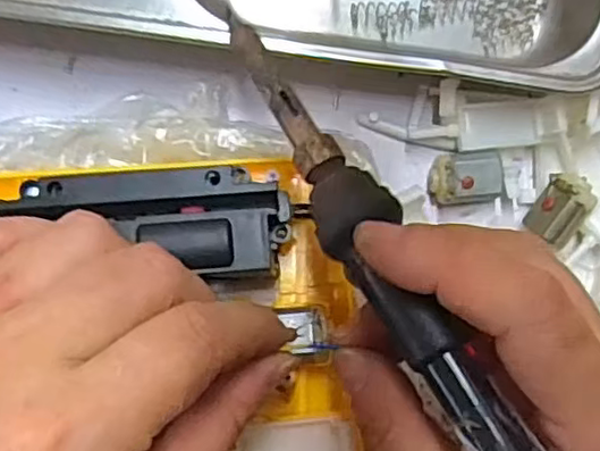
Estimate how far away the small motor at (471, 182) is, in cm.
28.2
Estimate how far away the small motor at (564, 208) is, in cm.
27.6
